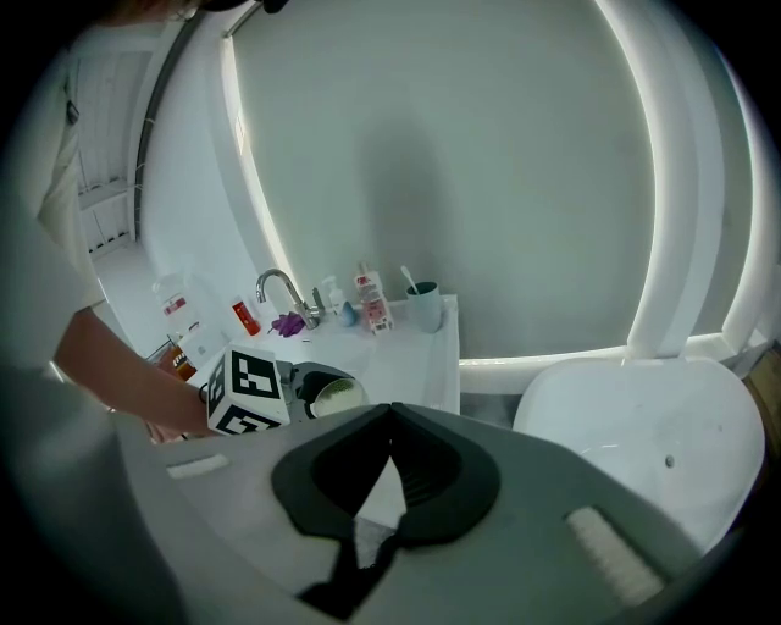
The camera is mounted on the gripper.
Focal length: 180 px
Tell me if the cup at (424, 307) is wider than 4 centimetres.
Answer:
yes
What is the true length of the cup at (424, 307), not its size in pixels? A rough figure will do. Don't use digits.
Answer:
thirteen centimetres
